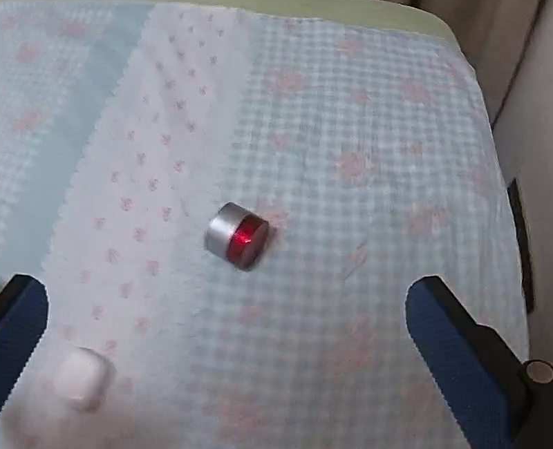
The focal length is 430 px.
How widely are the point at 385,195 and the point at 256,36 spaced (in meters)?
0.309

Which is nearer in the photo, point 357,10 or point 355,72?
point 355,72

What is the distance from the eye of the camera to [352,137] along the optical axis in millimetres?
504

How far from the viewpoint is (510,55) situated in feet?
2.127

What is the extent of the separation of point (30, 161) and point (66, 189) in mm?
74

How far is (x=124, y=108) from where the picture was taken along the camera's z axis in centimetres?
50.9

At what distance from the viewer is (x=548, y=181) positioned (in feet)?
1.906

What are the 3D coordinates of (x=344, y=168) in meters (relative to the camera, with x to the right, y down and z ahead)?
(0.078, -0.062, 0.483)

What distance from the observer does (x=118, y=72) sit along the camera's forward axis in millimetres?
540

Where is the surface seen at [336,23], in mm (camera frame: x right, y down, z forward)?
(101, -309, 611)

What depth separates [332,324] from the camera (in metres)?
0.396

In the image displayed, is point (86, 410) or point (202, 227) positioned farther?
point (202, 227)

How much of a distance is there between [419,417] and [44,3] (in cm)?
85.1

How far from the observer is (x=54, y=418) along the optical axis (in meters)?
0.332

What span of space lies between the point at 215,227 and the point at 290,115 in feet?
0.645

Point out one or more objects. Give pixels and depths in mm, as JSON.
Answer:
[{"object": "red-and-silver jar", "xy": [237, 235], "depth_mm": 391}, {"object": "white case", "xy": [83, 378], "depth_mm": 353}]

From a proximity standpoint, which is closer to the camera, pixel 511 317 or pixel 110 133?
pixel 511 317

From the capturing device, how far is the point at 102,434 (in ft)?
1.089
